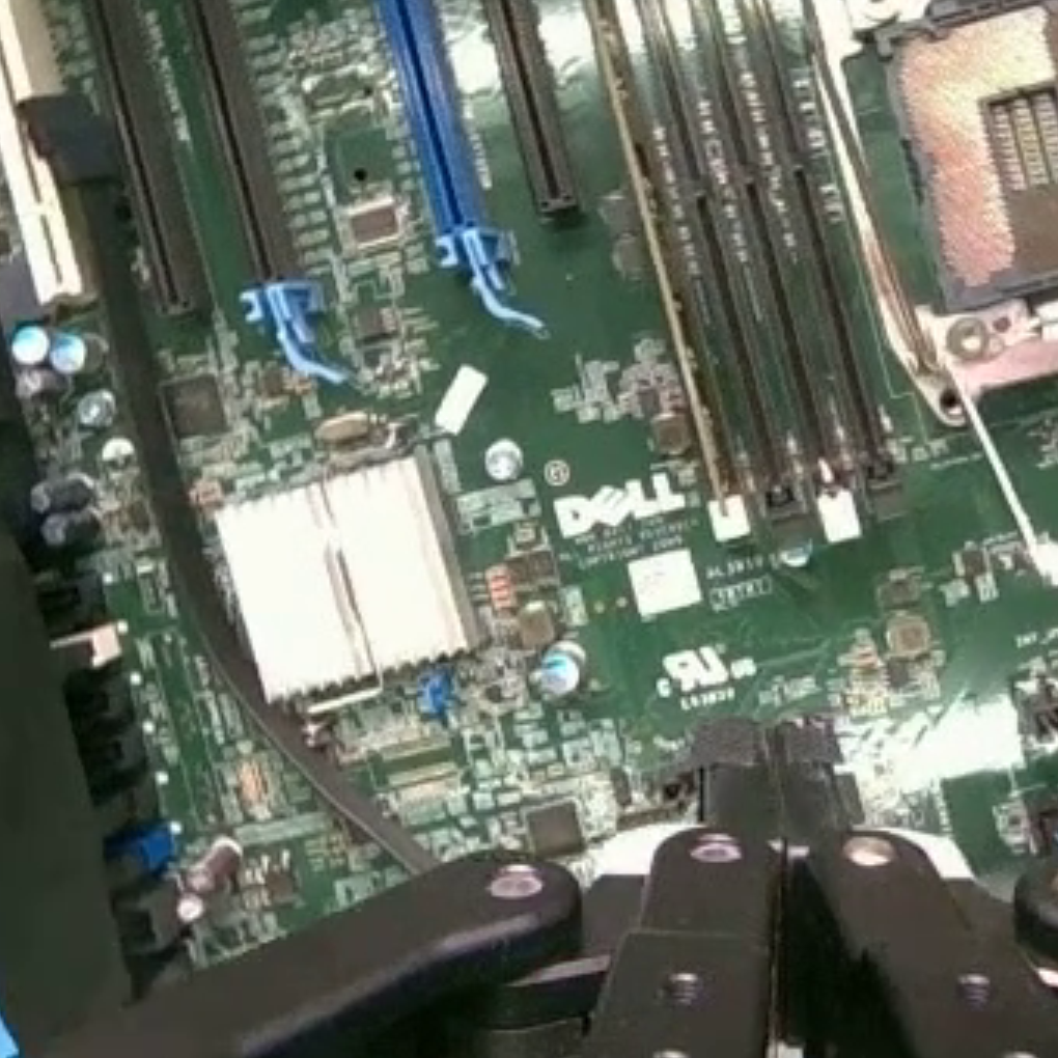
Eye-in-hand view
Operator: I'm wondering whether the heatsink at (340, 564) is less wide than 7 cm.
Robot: yes
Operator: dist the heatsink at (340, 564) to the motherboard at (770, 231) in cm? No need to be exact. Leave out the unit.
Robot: 11
